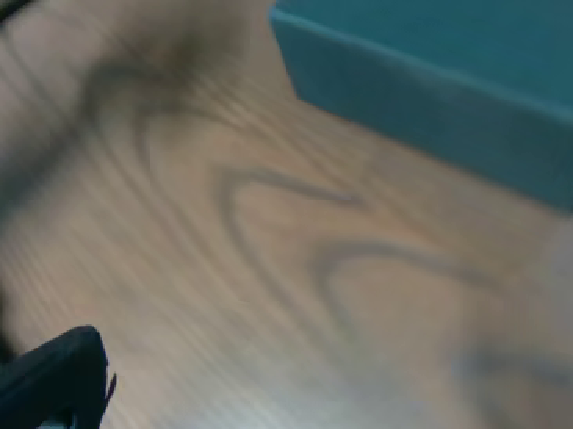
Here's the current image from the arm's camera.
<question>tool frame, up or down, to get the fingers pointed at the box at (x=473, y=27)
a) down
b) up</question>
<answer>b</answer>
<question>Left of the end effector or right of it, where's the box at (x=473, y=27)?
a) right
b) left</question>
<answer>a</answer>
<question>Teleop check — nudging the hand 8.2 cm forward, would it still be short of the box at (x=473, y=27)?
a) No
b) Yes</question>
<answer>b</answer>
